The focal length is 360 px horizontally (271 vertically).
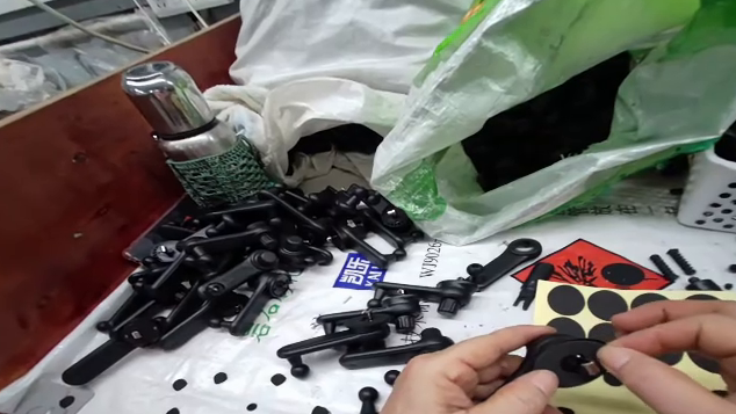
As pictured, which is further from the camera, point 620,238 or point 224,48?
point 224,48

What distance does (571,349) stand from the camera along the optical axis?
0.533 feet

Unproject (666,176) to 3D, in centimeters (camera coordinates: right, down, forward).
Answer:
(34.1, -4.3, 43.7)

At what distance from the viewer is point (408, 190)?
37.2 cm

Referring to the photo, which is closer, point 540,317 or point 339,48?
point 540,317

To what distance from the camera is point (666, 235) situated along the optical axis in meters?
0.35

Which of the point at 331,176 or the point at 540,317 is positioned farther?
the point at 331,176

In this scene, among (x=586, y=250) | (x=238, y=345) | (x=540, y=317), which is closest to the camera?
(x=540, y=317)

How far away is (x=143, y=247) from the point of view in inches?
17.77

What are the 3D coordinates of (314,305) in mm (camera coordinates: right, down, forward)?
(-55, 133, 353)

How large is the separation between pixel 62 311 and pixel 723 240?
653mm

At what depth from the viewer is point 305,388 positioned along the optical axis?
0.864 ft

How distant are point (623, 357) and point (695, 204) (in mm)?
292

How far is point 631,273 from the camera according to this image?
0.32 m

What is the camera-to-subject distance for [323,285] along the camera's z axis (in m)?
0.38

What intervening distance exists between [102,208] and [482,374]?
443 millimetres

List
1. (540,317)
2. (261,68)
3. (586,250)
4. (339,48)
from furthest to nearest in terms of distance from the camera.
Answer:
(261,68)
(339,48)
(586,250)
(540,317)

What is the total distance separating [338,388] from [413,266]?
7.10 inches

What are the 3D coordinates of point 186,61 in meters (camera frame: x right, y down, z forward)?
(-0.245, -0.247, 0.577)

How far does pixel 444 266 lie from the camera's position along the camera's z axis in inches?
14.49

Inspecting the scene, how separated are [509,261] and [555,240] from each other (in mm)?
68

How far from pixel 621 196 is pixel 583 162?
140 mm

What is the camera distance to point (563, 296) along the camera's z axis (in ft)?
0.99
